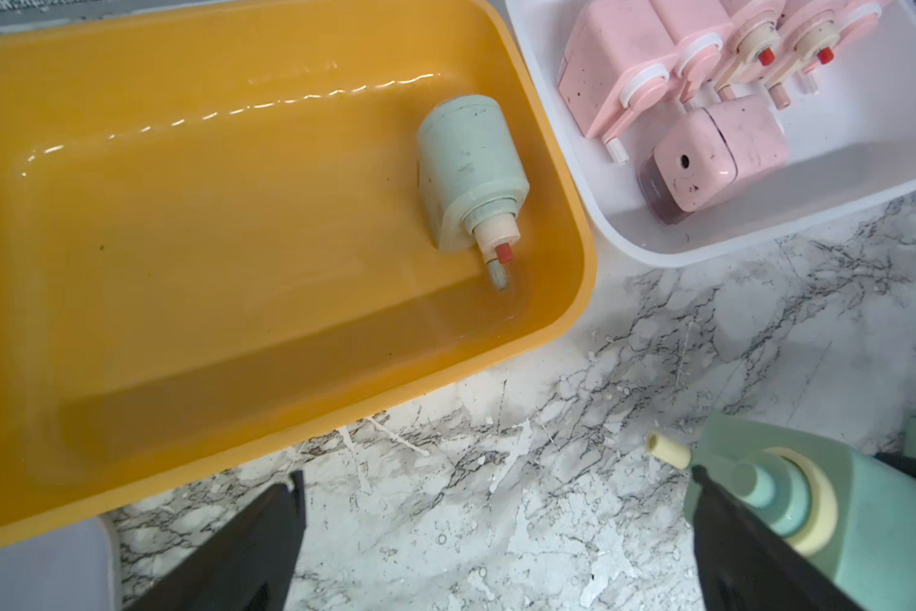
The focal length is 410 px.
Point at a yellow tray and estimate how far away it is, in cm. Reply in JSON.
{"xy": [176, 287], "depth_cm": 26.3}
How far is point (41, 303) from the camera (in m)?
0.25
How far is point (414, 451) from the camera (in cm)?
25.8
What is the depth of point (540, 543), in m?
0.25
